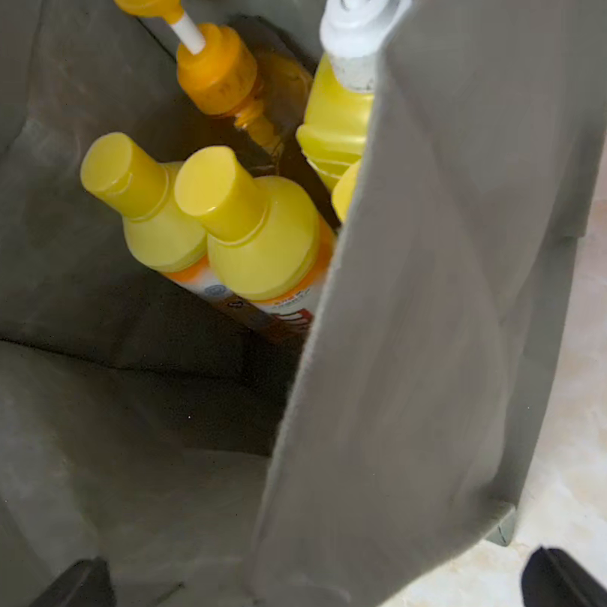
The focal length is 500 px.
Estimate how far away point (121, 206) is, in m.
0.221
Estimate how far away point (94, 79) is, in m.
0.242
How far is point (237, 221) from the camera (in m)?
0.197
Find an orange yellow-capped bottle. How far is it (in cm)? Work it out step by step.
Pixel: (271, 238)
Endpoints: (223, 281), (289, 181)
Span in pixels = √((289 − 223)² + (281 − 181)²) = 120 px
Real span ≈ 4.9 cm
Distance = focal length × real span / span in pixels = 500 × 4.9 / 120 = 20.4 cm
